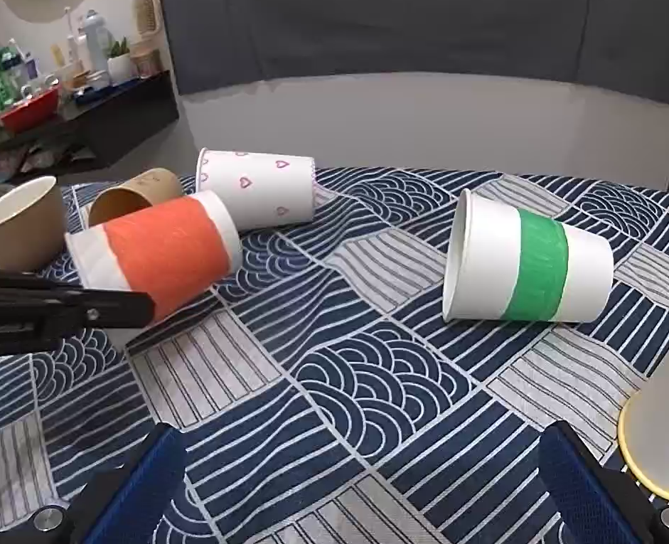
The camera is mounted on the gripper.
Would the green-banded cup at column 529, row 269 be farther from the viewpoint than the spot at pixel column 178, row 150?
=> Nope
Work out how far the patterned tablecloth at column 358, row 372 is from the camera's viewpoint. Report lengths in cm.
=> 22.7 cm
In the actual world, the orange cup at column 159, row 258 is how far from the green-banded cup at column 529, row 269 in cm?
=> 18.9 cm
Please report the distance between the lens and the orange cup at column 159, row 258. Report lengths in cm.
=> 21.4 cm
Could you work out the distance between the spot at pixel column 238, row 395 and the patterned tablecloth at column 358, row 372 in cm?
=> 6.5 cm
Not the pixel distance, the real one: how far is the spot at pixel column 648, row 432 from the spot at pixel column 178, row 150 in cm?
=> 115.3 cm
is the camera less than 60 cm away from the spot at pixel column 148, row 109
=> Nope
